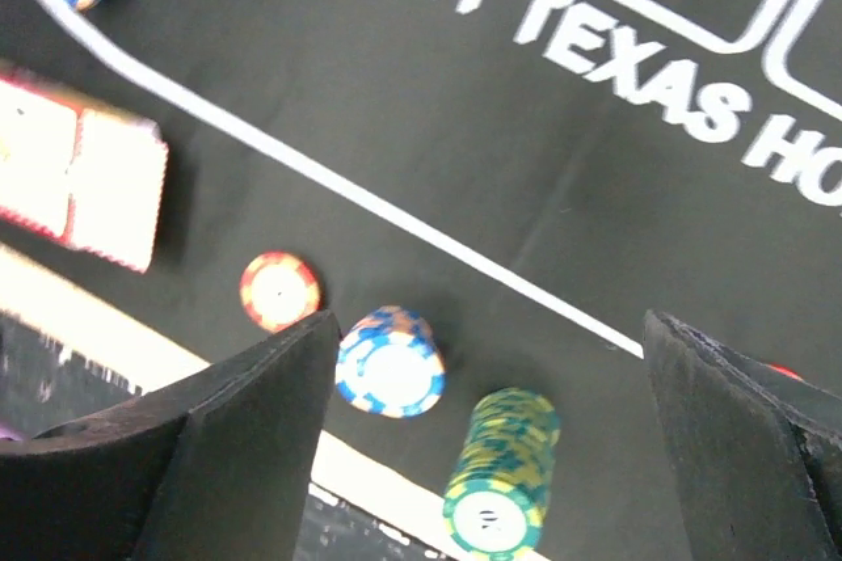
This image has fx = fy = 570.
<question>Which would survive longer if the image were gradually cropped from the right: the red-backed cards near (51, 155) or the lone red chip near (278, 290)?</question>
<answer>The red-backed cards</answer>
<question>Does a push to the right in the image carry the red-backed cards near (51, 155) away from or toward the lone red chip near (278, 290)?</question>
<answer>Toward</answer>
